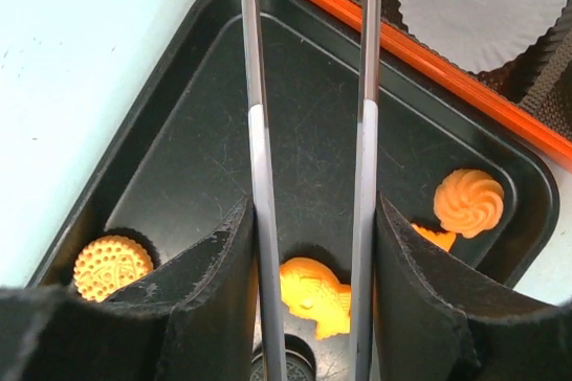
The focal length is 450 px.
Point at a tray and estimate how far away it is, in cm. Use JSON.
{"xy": [168, 184], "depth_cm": 28.1}
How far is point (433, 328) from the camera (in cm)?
6.2
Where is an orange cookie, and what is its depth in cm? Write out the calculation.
Pixel: (112, 264)
Edge pixels: (76, 284), (140, 245)
Span in the image = √((140 − 76)² + (284 − 245)²) = 75 px
Physical span ≈ 4.8 cm
Depth = focal length × physical span ÷ span in the image = 450 × 4.8 ÷ 75 = 28.8 cm
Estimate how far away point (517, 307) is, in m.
0.066
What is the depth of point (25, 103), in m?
0.277
